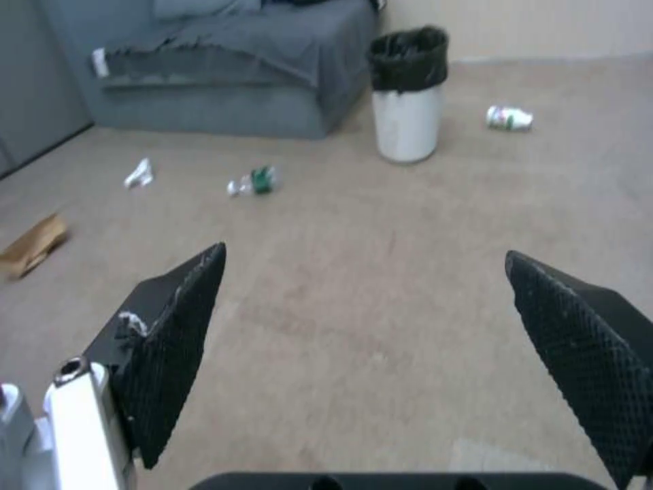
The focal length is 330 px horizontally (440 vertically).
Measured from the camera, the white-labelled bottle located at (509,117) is 112.2 centimeters away.
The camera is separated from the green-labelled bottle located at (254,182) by 107.6 centimeters.
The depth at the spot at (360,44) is 140.0 centimeters.
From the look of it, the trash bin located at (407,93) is 97.4 centimeters from the camera.
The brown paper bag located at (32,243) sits 108.2 centimeters from the camera.
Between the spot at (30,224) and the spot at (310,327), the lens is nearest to the spot at (310,327).
